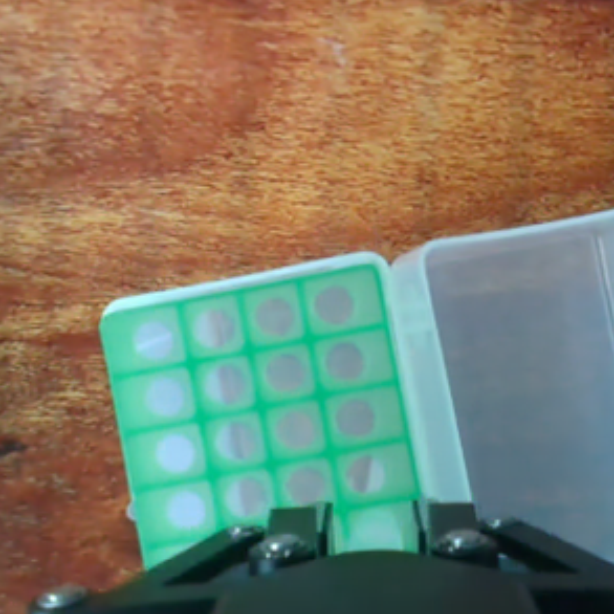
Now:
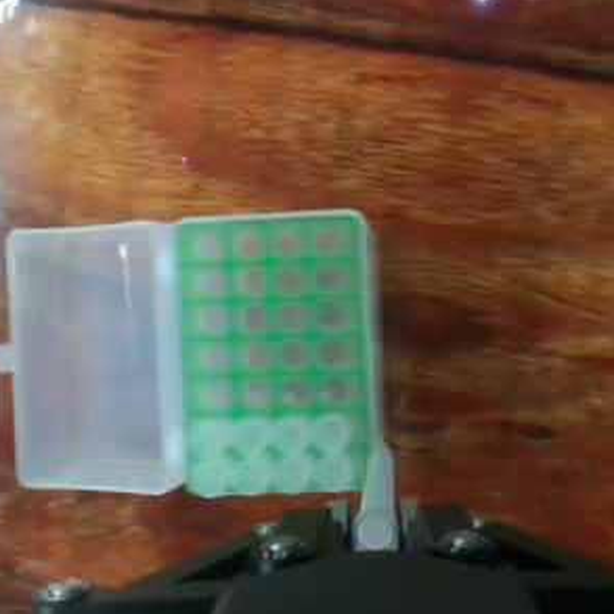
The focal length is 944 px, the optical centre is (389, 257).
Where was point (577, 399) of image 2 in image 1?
[46, 394]
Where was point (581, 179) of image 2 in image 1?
[18, 99]
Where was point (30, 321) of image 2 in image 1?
out of view
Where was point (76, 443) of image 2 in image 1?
out of view
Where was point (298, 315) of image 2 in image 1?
out of view
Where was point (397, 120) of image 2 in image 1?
out of view
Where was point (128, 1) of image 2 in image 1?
out of view
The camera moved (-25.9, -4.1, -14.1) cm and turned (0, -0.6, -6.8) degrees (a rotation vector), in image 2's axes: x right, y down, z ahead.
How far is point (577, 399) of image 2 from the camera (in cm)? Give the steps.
Same point in image 1: (46, 394)
Lens distortion: small
With the camera's turn undone = (46, 394) rotated by (0, 0.6, 6.8) degrees = (43, 353)
Shift in x = 43 - 577 = -534 px
Pixels from centre = 43 - 389 = -346 px
Depth = (focal length · move right - pixels from centre · move ahead) / shift = (944 · (-25.9) - (-346) · (-14.1)) / (-534) = (-24449.6 - 4878.6) / (-534) = -29328.2 / (-534) = 54.9 cm
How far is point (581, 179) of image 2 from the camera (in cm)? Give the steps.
Same point in image 1: (18, 99)
Lens distortion: small
With the camera's turn undone = (18, 99) rotated by (0, 0.6, 6.8) degrees = (51, 58)
Shift in x = 51 - 581 = -530 px
Pixels from centre = 51 - 389 = -338 px
Depth = (focal length · move right - pixels from centre · move ahead) / shift = (944 · (-25.9) - (-338) · (-14.1)) / (-530) = (-24449.6 - 4765.8) / (-530) = -29215.4 / (-530) = 55.1 cm
